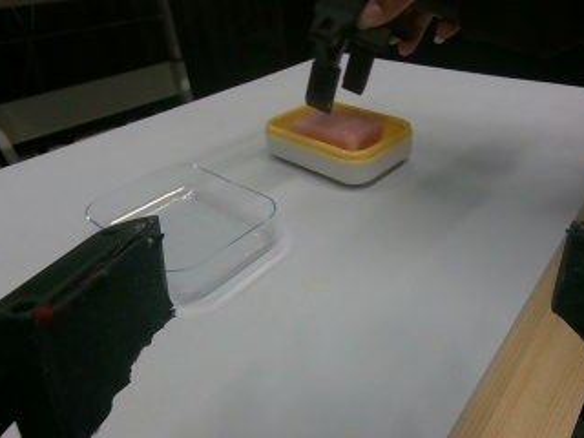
Relative to the camera, is the surface at (187,26) farther off than the surface at (349,132)? (Y/N)
=> Y
So how far away from us is the surface at (528,353) in this picture? Reply in plain English.
=> The depth is 8.0in.
The surface at (258,30) is how far from the camera? Reply in plain English.
=> Depth: 92.7in.
What's the distance from my viewpoint to the surface at (39,95)? Reply in plain English.
=> I'd say 63.2in.
How far away from the viewer does the surface at (462,256) sit? Reply in plain English.
=> Depth: 10.5in.
Depth reading at the surface at (468,418)? Reply in plain English.
=> Around 7.1in.
How far from the surface at (187,26) is the surface at (258,30)? Reply in plain English.
=> 16.8in
I'd like to know the distance between the surface at (528,353) and the surface at (462,256). Reply in plain English.
=> Best guess: 3.1in.
